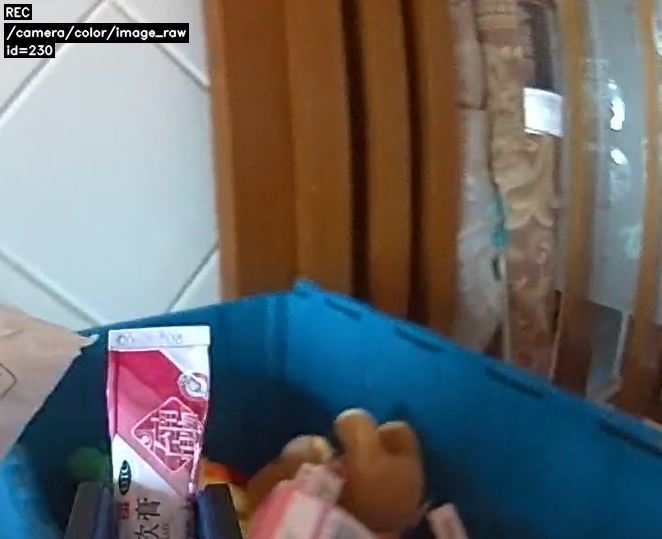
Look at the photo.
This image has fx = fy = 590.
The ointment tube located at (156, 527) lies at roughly 10.8cm from the camera.
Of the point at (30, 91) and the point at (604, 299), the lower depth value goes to the point at (30, 91).
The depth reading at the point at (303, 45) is 87.3cm.
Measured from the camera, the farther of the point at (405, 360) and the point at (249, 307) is the point at (249, 307).
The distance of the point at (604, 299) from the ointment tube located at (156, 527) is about 149.9cm.
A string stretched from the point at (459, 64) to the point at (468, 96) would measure 6.9cm.
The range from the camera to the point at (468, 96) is 117.4cm.
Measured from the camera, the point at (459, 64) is 114.7cm away.
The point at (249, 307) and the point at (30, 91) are 45.9cm apart.
